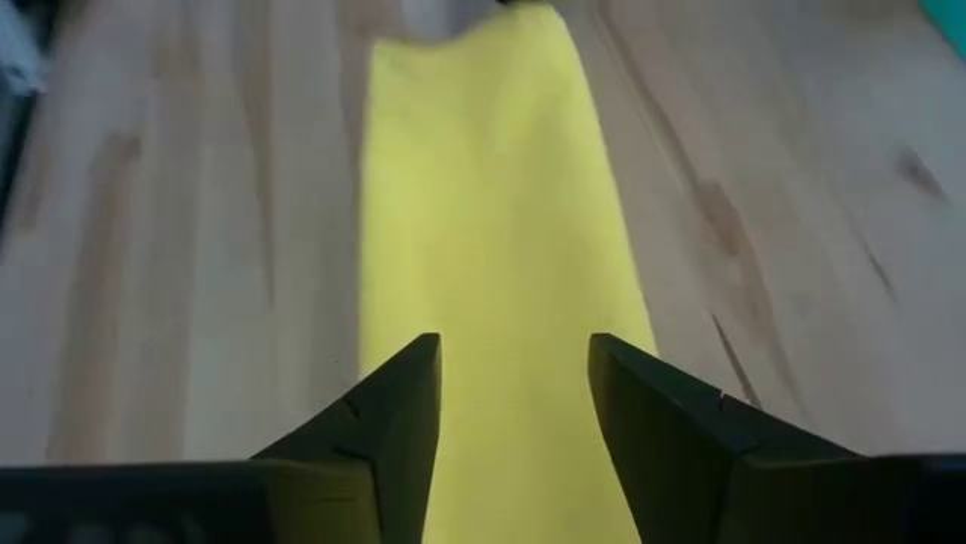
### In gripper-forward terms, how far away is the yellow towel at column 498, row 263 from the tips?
9.6 cm from the fingertips.

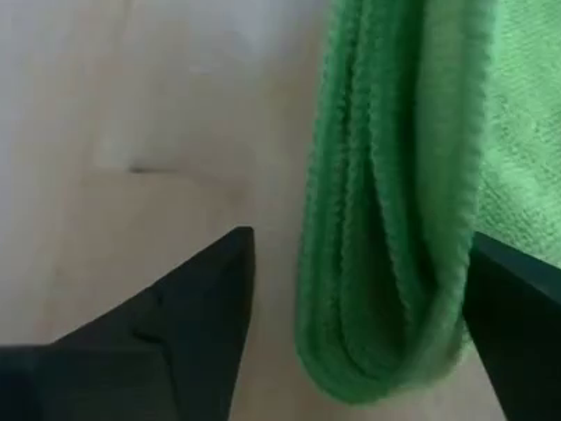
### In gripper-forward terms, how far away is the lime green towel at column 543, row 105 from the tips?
3.5 cm from the fingertips.

